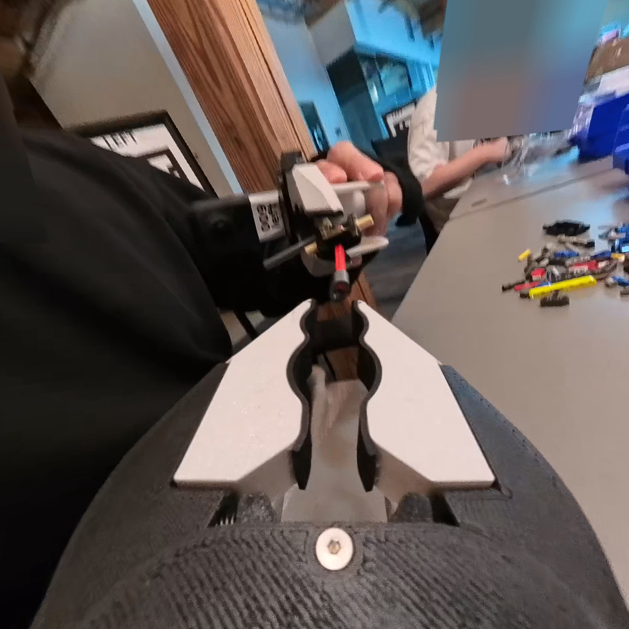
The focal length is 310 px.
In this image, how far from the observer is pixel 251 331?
0.883 m

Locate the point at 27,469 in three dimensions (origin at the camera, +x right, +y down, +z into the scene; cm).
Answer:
(-17.1, 9.4, 19.4)

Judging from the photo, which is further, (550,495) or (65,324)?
(65,324)

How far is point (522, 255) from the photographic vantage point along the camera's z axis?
15.47 inches

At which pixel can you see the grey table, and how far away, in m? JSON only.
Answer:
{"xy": [546, 402], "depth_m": 0.201}

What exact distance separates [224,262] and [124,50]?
3.702m

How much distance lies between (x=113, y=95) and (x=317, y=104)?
2.550 metres

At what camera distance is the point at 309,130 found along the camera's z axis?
178.10 inches

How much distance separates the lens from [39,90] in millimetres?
3604

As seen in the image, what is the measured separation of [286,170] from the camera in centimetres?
23.4

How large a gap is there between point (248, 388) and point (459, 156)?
1.198 metres

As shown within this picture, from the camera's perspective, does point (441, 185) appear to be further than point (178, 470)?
Yes

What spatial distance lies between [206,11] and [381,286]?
77.47 inches

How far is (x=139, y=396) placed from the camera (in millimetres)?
260

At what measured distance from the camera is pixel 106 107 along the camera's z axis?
3372 millimetres

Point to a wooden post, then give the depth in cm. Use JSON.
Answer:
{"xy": [224, 59], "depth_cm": 74.6}

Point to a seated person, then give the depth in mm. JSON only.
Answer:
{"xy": [446, 160], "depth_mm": 1053}

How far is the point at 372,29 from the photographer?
4779 millimetres

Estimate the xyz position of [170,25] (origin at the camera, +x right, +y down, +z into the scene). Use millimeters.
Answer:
(-322, -652, 773)

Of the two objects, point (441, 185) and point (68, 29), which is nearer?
point (441, 185)

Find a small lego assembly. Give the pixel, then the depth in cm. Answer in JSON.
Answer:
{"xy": [338, 236], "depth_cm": 16.5}
